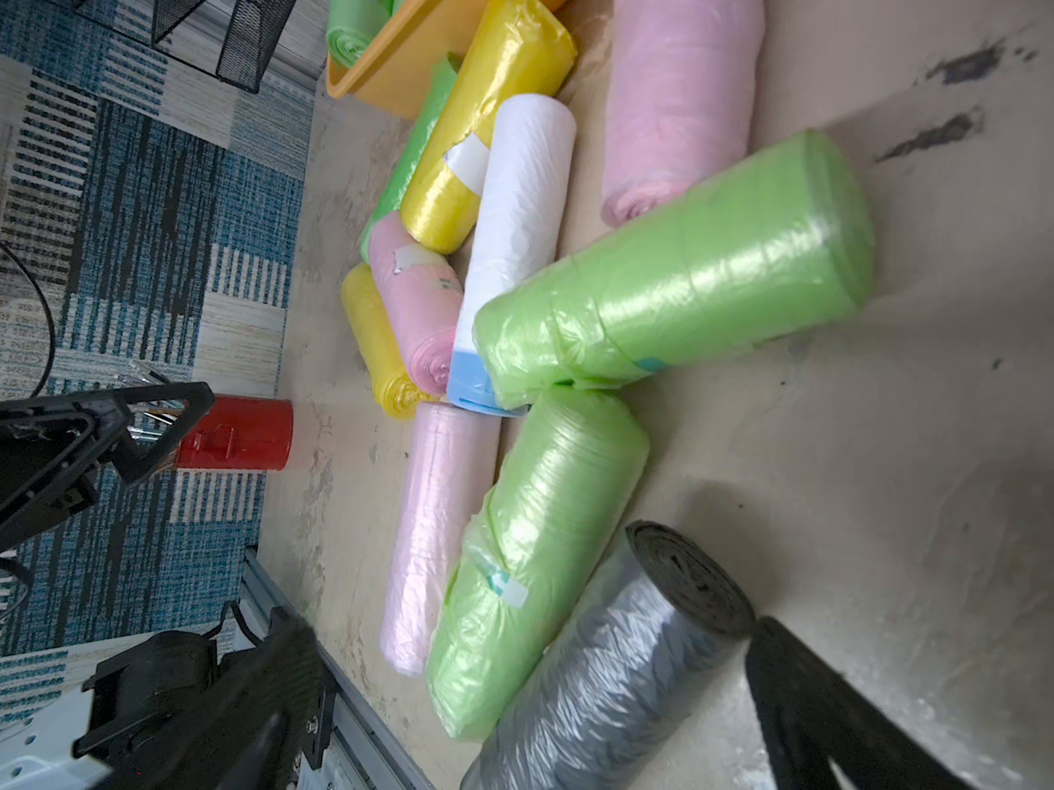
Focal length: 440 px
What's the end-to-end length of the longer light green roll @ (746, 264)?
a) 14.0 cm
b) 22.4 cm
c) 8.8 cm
a
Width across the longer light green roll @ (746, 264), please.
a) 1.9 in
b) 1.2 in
a
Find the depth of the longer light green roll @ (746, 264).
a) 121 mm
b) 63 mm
a
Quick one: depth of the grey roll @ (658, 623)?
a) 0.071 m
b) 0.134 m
b
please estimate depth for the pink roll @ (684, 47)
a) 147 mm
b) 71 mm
a
